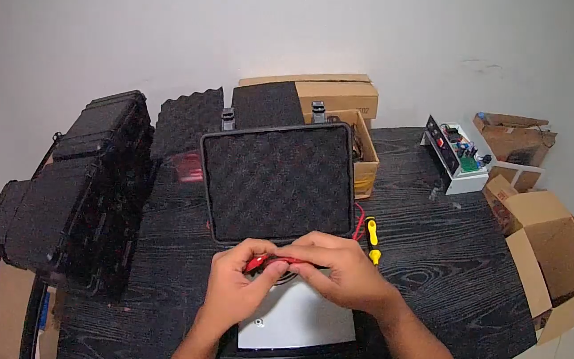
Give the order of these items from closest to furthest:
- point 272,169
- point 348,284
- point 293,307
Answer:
point 348,284 → point 293,307 → point 272,169

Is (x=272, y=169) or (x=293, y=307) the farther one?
(x=272, y=169)

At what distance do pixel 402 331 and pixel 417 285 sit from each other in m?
0.24

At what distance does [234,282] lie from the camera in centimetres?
31.2

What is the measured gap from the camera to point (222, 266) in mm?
315

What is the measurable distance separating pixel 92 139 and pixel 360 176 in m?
0.64

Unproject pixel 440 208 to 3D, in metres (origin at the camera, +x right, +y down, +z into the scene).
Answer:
(0.408, 0.079, 0.642)

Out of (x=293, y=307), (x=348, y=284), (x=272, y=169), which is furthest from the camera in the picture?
(x=272, y=169)

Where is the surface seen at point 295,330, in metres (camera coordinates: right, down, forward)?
(0.014, 0.260, 0.417)

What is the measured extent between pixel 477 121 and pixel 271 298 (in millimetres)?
1477

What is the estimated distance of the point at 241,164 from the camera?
0.49 metres

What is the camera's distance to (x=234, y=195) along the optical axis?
0.50 meters

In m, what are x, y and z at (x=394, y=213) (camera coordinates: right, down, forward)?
(0.269, 0.084, 0.641)

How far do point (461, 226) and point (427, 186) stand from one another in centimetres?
15.7

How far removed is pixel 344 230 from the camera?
507 mm

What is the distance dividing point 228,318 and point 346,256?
16.8 centimetres

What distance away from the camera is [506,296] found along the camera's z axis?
46.2 centimetres

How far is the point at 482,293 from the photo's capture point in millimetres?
480

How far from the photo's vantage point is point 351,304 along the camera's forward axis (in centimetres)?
30.9

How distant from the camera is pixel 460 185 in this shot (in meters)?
0.64

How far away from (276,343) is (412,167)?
0.61 metres
